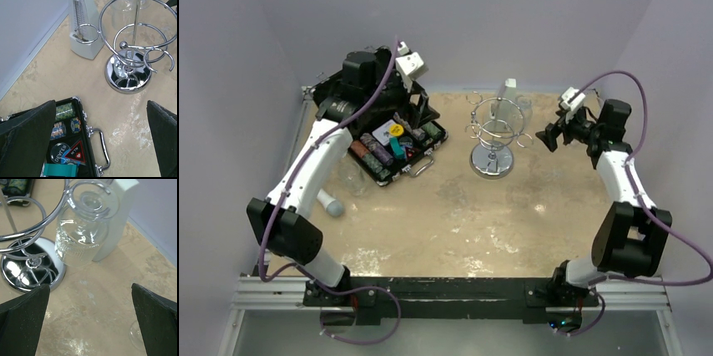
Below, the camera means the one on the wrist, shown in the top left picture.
Looking down the gripper's axis, the fingertips are behind the rack seen at (134, 47) by one hundred twenty-three millimetres.
Relative to my fingers, the rack seen at (134, 47) is on my right.
